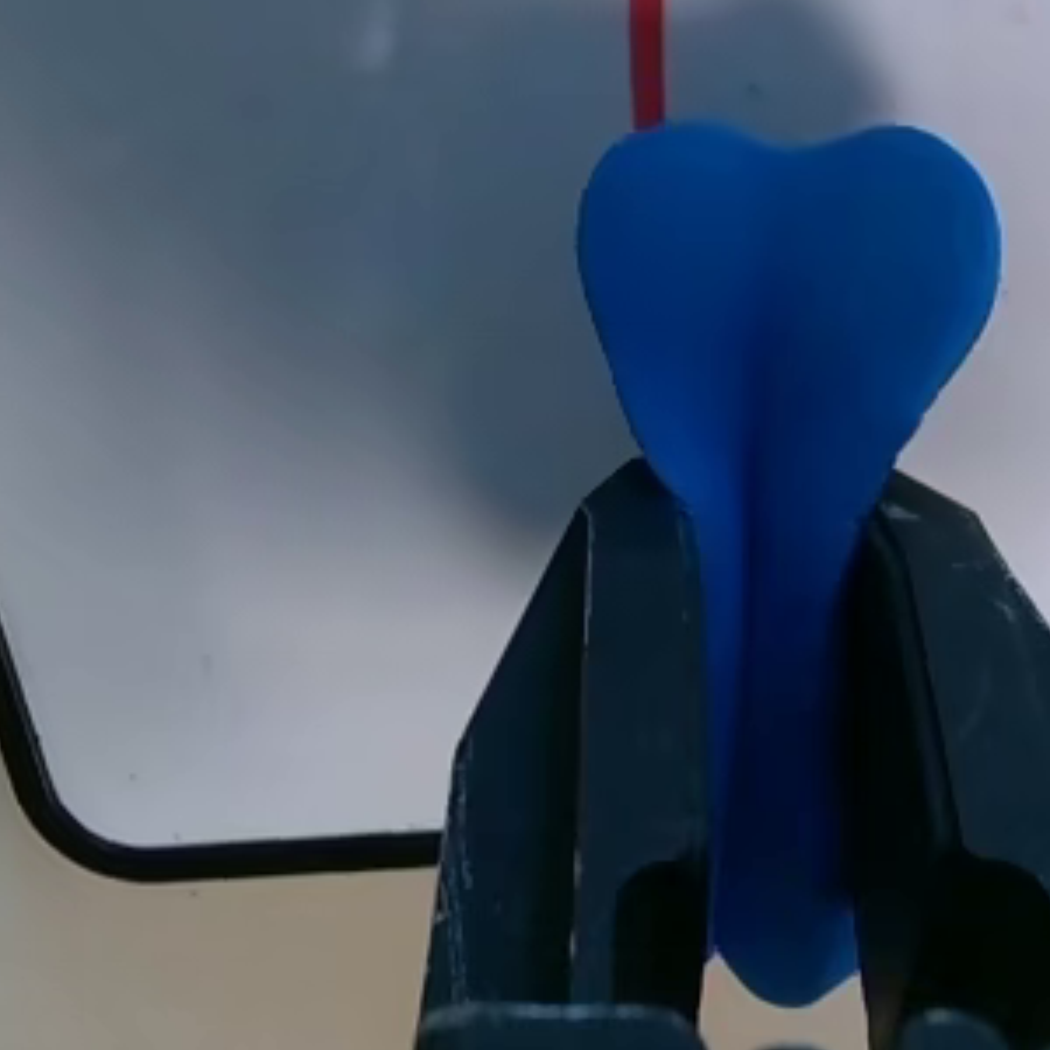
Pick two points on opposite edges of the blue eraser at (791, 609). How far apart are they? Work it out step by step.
True span ≈ 7.0 cm
Edges: (791, 145), (791, 1002)
Apparent span = 1002 - 145 = 857 px
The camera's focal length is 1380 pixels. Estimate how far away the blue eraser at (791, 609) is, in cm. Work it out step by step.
Depth = focal length × true span / apparent span = 1380 × 7.0 / 857 = 11.3 cm
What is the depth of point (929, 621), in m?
0.097
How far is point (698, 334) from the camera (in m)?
0.109
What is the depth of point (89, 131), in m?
0.139
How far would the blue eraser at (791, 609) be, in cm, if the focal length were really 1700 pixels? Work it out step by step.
Depth = focal length × true span / apparent span = 1700 × 7.0 / 857 = 13.9 cm
